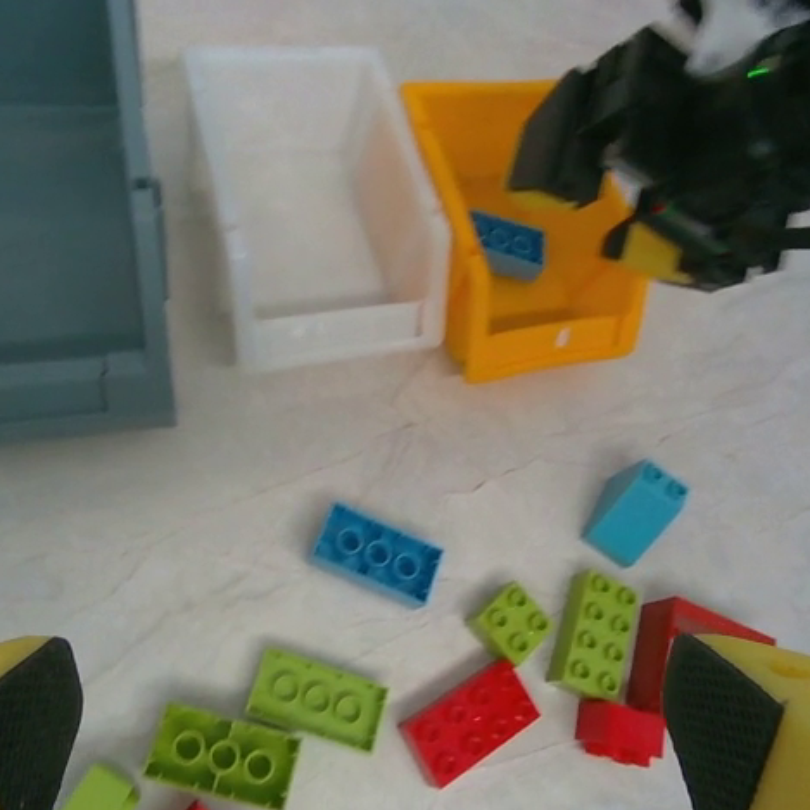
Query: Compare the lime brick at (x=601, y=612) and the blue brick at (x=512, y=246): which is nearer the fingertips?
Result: the lime brick
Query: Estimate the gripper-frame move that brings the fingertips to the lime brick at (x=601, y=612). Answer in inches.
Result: right: 5.0 in / down: 7.1 in / forward: 8.3 in
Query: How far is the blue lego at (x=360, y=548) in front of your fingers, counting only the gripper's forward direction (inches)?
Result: 8.4 in
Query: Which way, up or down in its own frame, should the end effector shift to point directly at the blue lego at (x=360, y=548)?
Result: down
